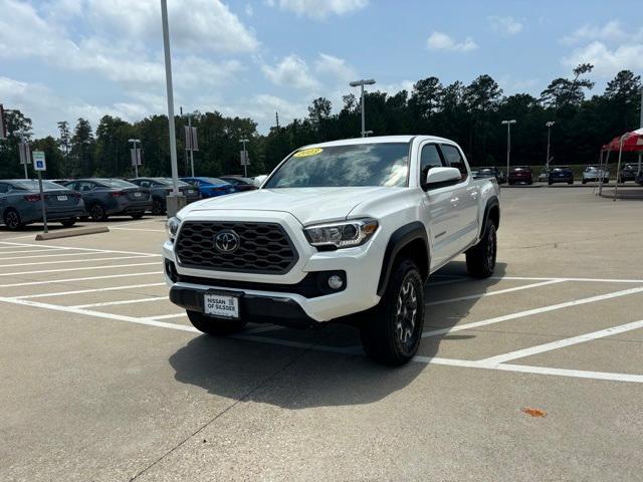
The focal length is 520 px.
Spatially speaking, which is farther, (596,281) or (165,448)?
(596,281)

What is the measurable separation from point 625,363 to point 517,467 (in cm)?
192

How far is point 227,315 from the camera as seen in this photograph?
3.74 meters

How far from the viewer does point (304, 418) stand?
10.9ft

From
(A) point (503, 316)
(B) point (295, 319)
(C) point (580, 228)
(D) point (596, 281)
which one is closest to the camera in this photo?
(B) point (295, 319)

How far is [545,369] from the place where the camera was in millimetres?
3984

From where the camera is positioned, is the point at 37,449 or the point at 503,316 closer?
the point at 37,449

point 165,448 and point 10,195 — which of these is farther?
point 10,195

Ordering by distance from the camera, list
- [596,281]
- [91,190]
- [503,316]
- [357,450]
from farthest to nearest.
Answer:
[91,190]
[596,281]
[503,316]
[357,450]

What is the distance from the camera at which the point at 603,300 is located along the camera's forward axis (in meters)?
5.87

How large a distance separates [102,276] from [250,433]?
5.73m

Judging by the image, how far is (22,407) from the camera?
359 cm

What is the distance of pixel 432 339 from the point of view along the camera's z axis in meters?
4.75

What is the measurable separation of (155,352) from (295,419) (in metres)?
1.85

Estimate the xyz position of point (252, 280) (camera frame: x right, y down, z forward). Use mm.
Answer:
(-485, 280, 3672)

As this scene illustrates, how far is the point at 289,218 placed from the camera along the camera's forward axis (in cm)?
359

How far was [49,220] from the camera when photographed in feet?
51.0

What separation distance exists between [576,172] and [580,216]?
2317 inches

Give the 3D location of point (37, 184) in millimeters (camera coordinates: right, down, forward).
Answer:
(-8768, -1754, 16094)

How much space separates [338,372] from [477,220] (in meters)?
3.36

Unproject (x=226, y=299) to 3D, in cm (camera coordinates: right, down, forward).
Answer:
(-68, 42, 373)

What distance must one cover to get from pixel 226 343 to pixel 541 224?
38.0 feet

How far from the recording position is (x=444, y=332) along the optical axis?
4934 mm
